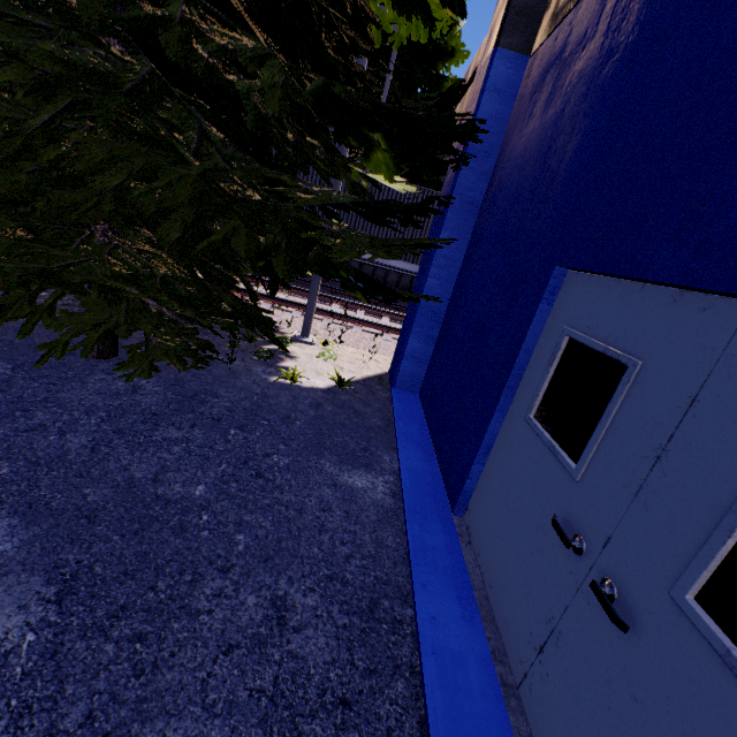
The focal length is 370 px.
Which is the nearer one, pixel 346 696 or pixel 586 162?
pixel 346 696

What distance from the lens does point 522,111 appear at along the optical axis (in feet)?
15.2

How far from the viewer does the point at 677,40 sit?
7.00ft

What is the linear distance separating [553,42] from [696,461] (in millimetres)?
4875

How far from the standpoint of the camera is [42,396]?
12.7 feet

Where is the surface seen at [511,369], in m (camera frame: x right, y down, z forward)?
(1.24, 0.00, 3.19)

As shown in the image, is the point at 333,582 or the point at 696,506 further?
the point at 333,582

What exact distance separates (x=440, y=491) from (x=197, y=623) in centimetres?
257

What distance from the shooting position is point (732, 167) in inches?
62.7

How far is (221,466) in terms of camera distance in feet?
11.7

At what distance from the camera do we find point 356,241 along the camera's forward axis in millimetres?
3234

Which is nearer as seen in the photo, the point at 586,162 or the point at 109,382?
the point at 586,162

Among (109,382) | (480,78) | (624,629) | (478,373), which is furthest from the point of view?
(480,78)

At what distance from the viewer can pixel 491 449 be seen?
11.3 feet

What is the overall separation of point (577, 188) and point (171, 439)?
430 cm

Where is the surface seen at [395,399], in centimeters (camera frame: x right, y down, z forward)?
(45, 50, 609)

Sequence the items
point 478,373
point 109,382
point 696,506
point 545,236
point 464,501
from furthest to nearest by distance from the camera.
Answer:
point 109,382, point 478,373, point 464,501, point 545,236, point 696,506

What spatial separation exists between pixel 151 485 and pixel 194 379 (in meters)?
2.17

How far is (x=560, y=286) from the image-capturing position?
2938 mm

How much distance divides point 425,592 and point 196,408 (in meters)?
3.21

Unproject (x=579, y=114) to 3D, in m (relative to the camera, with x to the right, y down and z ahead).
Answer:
(1.78, -2.14, 3.10)

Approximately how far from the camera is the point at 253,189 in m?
3.42

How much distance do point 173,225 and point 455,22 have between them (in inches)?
817
